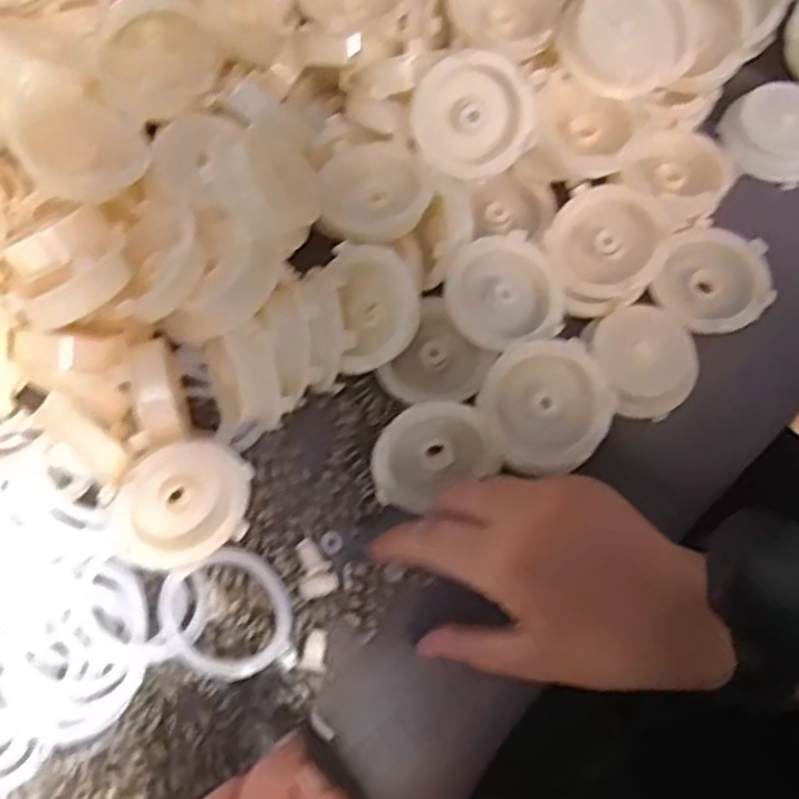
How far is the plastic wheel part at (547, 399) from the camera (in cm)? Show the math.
Opposite edges: (476, 404), (617, 404)
Actual span ≈ 6.0 cm
Span in the image = 617 - 476 = 141 px
Focal length ≈ 810 px
Distance from the camera = focal length · actual span / span in the image = 810 · 6.0 / 141 = 34.5 cm
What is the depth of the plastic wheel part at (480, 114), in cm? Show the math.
Opposite edges: (472, 49), (472, 180)
Actual span ≈ 5.9 cm
Span in the image = 180 - 49 = 131 px
Distance from the camera = focal length · actual span / span in the image = 810 · 5.9 / 131 = 36.5 cm
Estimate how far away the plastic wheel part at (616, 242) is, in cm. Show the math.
Opposite edges: (544, 236), (669, 236)
Actual span ≈ 5.7 cm
Span in the image = 669 - 544 = 125 px
Distance from the camera = focal length · actual span / span in the image = 810 · 5.7 / 125 = 36.9 cm
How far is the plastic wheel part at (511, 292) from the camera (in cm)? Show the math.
Opposite edges: (443, 291), (562, 292)
Actual span ≈ 5.3 cm
Span in the image = √((562 - 443)² + (292 - 291)²) = 119 px
Distance from the camera = focal length · actual span / span in the image = 810 · 5.3 / 119 = 36.1 cm
